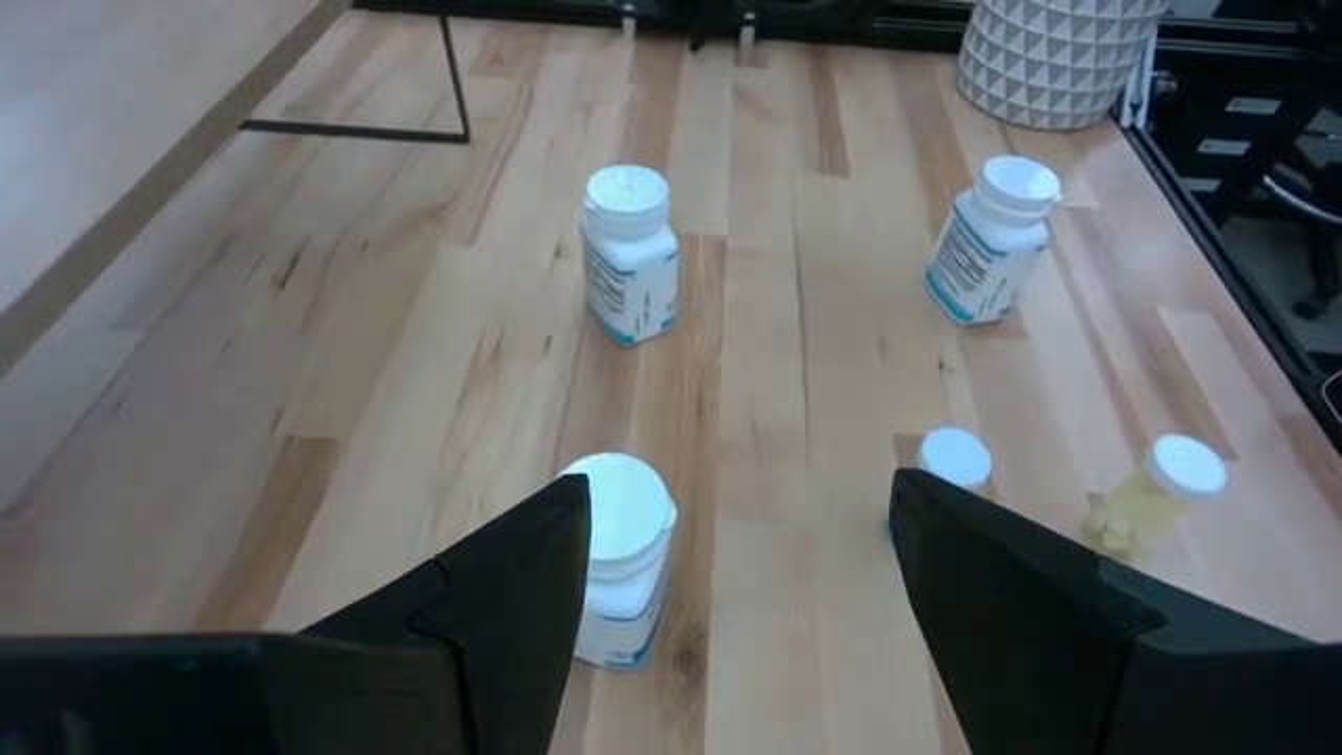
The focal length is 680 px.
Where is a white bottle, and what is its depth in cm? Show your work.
Position in the image: (994, 233)
Edges: (953, 317), (1032, 160)
Apparent size = √((1032 - 953)² + (317 - 160)²) = 176 px
Real size ≈ 9.2 cm
Depth = focal length · real size / apparent size = 680 · 9.2 / 176 = 35.5 cm
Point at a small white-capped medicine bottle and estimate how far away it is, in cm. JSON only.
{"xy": [625, 489], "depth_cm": 21.8}
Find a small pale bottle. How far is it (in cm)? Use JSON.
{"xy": [1177, 479], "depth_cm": 25.9}
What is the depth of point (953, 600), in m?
0.09
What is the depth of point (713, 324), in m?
0.39
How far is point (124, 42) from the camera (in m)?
0.26
